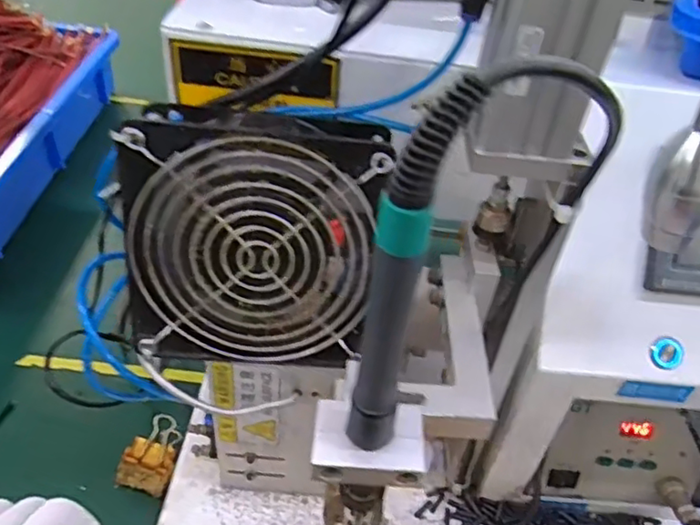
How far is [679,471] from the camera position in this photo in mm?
393

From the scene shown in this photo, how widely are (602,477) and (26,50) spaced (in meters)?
0.736

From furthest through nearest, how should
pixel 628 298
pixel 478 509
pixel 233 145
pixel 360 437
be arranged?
pixel 478 509 > pixel 628 298 > pixel 233 145 > pixel 360 437

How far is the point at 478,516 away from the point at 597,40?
0.314 meters

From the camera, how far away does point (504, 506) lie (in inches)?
15.56

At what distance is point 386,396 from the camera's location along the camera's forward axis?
197 mm

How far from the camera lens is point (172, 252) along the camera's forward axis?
0.281 m

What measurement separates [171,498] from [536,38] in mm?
357

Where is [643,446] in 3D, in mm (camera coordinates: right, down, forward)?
(196, 123, 385)

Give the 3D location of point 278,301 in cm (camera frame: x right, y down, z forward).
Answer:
(-3.5, 1.9, 29.2)

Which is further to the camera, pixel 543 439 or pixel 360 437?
pixel 543 439

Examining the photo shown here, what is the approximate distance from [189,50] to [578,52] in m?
0.202

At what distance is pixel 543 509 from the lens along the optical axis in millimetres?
395

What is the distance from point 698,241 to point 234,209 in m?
0.234

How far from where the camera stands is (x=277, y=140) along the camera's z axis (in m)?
0.258

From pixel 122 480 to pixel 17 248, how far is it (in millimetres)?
295

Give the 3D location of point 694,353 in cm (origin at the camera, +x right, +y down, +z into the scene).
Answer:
(18.2, 4.8, 30.2)

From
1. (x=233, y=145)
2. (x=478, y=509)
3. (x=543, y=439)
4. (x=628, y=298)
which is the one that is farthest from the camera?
(x=478, y=509)

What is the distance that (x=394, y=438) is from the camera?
0.216 meters

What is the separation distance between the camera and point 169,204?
271 millimetres

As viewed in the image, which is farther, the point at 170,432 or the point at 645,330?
the point at 170,432

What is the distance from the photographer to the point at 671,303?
0.978ft

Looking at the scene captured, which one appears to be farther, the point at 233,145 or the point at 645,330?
the point at 645,330
